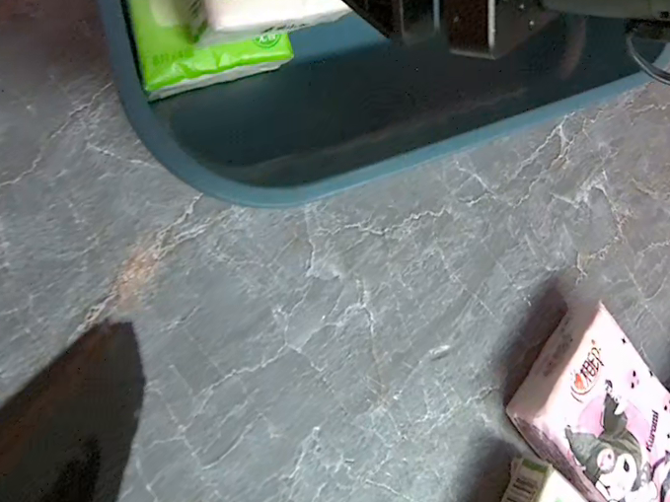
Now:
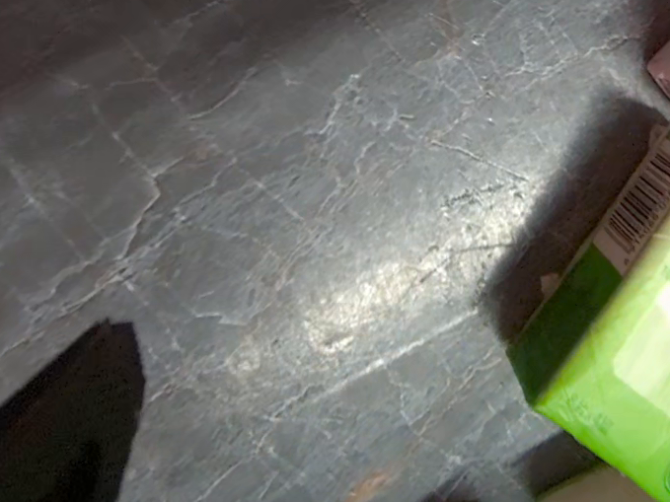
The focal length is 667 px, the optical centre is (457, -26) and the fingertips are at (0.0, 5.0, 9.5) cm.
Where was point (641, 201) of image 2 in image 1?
out of view
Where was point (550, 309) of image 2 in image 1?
out of view
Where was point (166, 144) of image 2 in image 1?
[182, 493]
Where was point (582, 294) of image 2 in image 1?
out of view
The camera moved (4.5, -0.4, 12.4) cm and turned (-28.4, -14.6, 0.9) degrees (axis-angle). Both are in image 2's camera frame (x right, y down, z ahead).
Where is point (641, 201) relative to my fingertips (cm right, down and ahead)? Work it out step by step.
In image 1: out of view, so can't triangulate
Estimated depth ≈ 17.1 cm
Right of the camera ≈ 4.7 cm
Down from the camera ≈ 5.5 cm
From the fingertips = (right, down, depth) − fingertips = (4.7, 5.5, 17.1) − (0.0, 5.0, 9.5) = (4.7, 0.5, 7.6) cm
If I closed now, would that point be between the fingertips? no
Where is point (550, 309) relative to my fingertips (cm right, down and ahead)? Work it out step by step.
In image 1: out of view, so can't triangulate
Estimated depth ≈ 17.5 cm
Right of the camera ≈ 2.4 cm
Down from the camera ≈ 8.2 cm
From the fingertips = (right, down, depth) − fingertips = (2.4, 8.2, 17.5) − (0.0, 5.0, 9.5) = (2.4, 3.2, 8.0) cm
If I closed now, would that point be between the fingertips? no
